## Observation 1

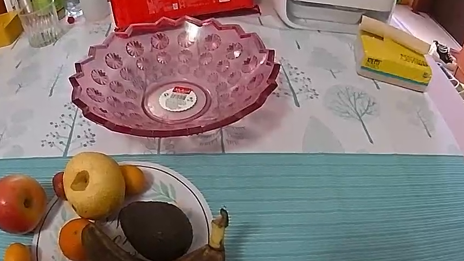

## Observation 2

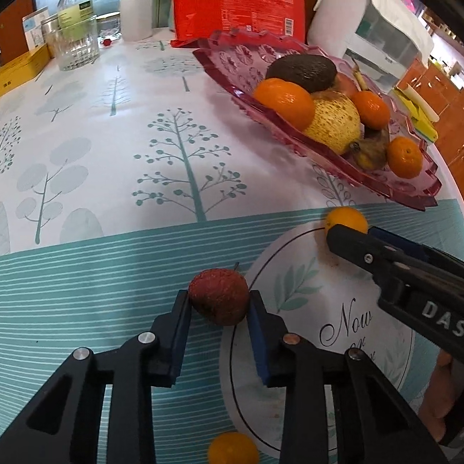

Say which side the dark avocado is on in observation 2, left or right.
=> right
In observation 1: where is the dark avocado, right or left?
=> left
